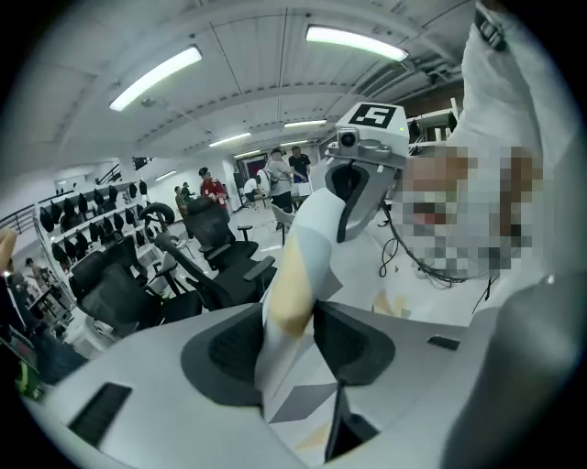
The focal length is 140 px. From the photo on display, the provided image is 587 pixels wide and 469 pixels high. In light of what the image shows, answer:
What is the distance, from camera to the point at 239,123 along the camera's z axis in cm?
309.4

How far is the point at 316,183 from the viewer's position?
5.89 inches

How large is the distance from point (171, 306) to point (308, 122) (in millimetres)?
4682

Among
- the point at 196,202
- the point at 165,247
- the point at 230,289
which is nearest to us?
the point at 165,247

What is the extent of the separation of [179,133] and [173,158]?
158.4cm

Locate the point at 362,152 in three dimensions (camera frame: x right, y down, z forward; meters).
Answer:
(0.083, -0.096, 0.137)

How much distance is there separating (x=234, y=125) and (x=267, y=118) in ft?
3.117

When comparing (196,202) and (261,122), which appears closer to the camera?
(196,202)

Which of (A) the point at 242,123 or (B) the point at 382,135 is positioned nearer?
(B) the point at 382,135

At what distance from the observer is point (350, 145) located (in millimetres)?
141

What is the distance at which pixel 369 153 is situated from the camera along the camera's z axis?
0.133m

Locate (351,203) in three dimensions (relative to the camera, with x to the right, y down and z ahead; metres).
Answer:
(0.052, -0.027, 0.113)

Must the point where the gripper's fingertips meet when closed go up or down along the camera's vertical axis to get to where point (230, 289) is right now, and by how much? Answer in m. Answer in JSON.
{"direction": "down", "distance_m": 0.351}

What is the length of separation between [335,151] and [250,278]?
770mm

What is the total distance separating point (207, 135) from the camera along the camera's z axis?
3.131 metres

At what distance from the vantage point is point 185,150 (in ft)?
11.670

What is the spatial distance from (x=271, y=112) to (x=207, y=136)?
2.001 meters

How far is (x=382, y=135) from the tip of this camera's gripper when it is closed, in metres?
0.190

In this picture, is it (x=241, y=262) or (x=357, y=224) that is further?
(x=241, y=262)

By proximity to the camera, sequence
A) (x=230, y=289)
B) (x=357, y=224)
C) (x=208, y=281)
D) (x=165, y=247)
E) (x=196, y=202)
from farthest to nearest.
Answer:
(x=196, y=202) > (x=230, y=289) > (x=208, y=281) > (x=165, y=247) > (x=357, y=224)

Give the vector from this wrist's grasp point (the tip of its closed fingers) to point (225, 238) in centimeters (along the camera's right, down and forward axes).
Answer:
(-85.5, -0.9, 155.7)

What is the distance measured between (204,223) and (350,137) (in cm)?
176.5

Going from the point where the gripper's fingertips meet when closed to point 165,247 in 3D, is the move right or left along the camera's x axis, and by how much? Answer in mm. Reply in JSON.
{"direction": "left", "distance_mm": 581}

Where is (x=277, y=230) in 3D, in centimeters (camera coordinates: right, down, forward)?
(-32.0, -10.7, 308.5)

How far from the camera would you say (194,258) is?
2.542m

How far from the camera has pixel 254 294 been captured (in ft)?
2.963

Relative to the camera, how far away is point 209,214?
5.161 ft
